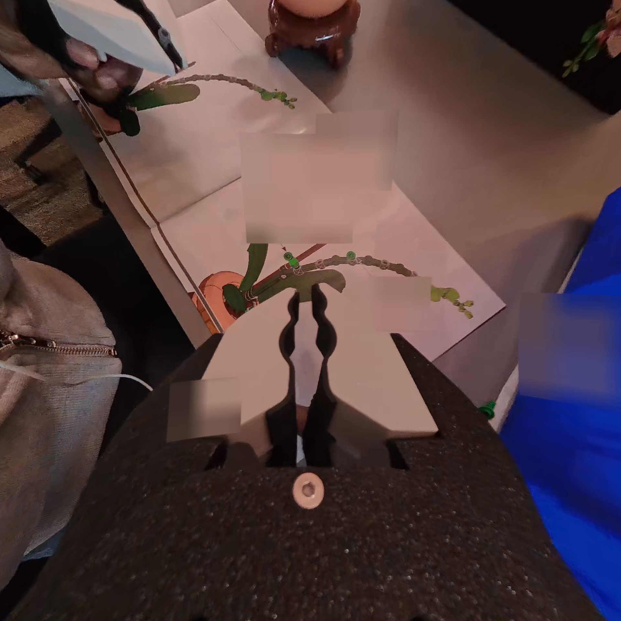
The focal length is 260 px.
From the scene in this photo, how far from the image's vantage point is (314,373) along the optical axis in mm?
169

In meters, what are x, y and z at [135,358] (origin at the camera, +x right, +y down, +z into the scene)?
(-0.184, 0.050, 0.275)

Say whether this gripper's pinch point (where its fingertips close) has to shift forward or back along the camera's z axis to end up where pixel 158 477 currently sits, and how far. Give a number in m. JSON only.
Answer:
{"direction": "back", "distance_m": 0.089}

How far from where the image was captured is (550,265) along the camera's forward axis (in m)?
0.184

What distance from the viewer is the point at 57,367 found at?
187 mm

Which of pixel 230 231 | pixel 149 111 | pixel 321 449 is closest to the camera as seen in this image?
pixel 321 449

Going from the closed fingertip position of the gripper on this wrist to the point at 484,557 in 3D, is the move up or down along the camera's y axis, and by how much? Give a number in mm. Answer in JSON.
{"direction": "down", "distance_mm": 50}

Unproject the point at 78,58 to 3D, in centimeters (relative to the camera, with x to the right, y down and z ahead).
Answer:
(-13.9, -15.1, 15.6)

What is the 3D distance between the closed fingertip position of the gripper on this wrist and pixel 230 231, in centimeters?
9.3

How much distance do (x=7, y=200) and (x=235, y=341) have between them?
1574 millimetres

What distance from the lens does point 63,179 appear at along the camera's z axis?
3.468 ft

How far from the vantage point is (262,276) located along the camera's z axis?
0.614 feet

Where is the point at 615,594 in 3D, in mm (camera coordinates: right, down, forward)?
(85, 79, 72)

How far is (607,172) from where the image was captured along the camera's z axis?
0.664ft

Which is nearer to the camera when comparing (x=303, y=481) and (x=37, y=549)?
(x=303, y=481)

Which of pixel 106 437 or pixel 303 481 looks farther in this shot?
pixel 106 437

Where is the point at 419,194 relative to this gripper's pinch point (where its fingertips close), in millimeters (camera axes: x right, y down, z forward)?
(86, -80, 58)

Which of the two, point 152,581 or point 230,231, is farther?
point 230,231

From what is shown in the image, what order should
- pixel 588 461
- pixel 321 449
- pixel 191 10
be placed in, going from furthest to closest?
pixel 191 10, pixel 321 449, pixel 588 461

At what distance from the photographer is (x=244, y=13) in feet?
0.844

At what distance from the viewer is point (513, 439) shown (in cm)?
13.7

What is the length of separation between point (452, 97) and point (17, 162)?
4.936 feet

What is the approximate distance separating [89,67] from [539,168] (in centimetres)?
32.2

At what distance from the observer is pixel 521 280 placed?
182 millimetres

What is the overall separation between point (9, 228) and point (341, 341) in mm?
543

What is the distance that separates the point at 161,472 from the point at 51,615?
0.069 feet

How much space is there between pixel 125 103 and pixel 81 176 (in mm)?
1186
